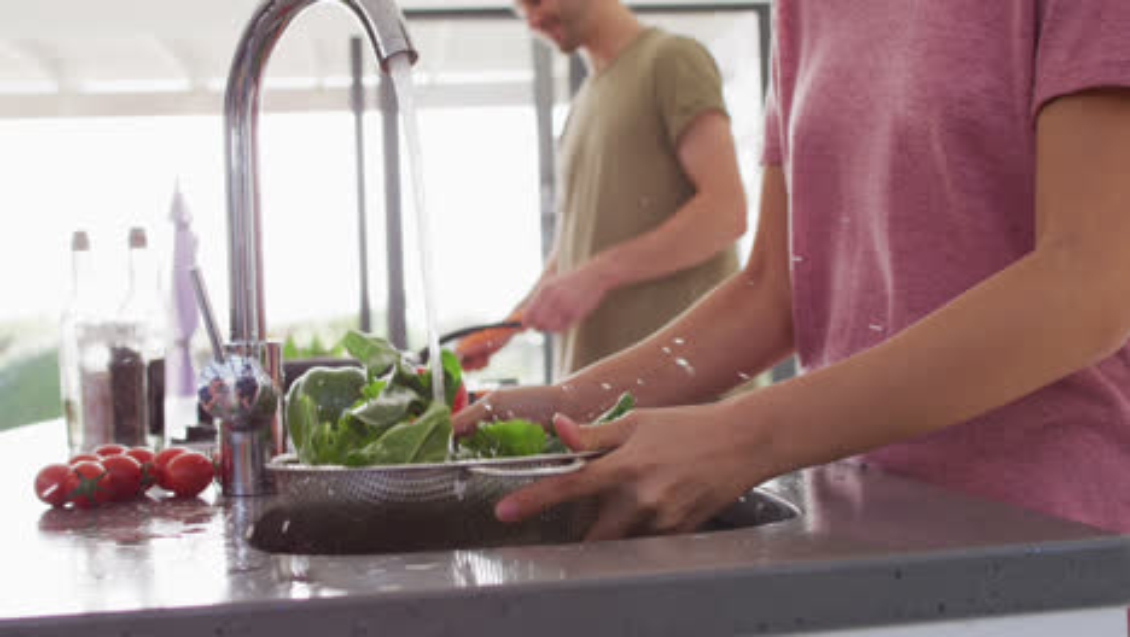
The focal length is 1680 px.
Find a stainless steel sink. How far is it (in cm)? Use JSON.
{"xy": [438, 534], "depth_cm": 134.8}
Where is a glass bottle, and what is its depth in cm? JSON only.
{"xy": [71, 336], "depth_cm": 188.0}
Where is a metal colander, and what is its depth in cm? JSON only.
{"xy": [414, 505], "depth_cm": 129.0}
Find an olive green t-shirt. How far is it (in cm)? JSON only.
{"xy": [633, 184], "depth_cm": 257.6}
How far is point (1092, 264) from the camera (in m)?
1.236
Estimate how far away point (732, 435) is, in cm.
123.4
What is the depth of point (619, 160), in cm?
257.6
